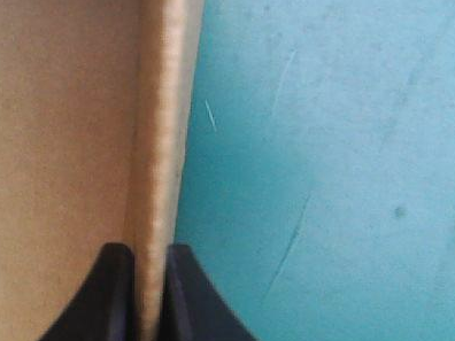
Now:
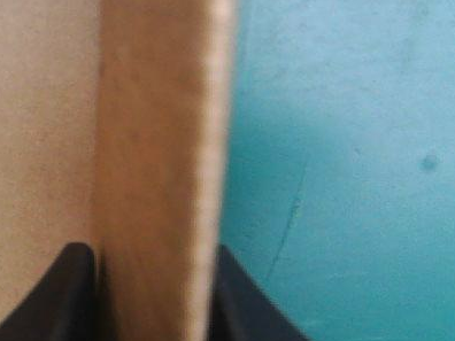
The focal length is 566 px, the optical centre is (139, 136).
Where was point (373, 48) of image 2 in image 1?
[365, 122]
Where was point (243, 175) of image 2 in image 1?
[259, 203]
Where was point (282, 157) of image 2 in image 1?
[290, 193]
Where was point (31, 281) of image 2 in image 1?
[88, 264]
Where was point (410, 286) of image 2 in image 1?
[378, 307]
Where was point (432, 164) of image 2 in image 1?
[402, 213]
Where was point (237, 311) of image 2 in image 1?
on the gripper
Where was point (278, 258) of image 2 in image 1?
[279, 272]
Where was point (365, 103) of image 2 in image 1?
[356, 161]
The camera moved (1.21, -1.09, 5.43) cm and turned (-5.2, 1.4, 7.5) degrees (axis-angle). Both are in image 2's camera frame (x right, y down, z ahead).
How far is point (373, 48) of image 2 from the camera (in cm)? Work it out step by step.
Same point in image 1: (365, 122)
Lens distortion: small
With the camera's turn undone = (365, 122) rotated by (5.2, -1.4, -7.5) degrees = (344, 42)
Disparity in x = 344 - 373 = -29 px
Pixels from centre = 344 - 139 = 205 px
Depth = (focal length * move right - pixels from centre * move ahead) / disparity = (566 * 1.21 - 205 * 5.43) / (-29) = (684.86 - 1113.15) / (-29) = -428.29 / (-29) = 14.8 cm
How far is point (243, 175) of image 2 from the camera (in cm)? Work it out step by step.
Same point in image 1: (259, 203)
Lens distortion: small
With the camera's turn undone = (259, 203) rotated by (5.2, -1.4, -7.5) degrees = (248, 136)
Disparity in y = 136 - 175 = -39 px
Pixels from centre = 136 - 136 = 0 px
Depth = (focal length * move down - pixels from centre * move ahead) / disparity = (566 * (-1.09) - 0 * 5.43) / (-39) = (-616.94 - 0) / (-39) = -616.94 / (-39) = 15.8 cm
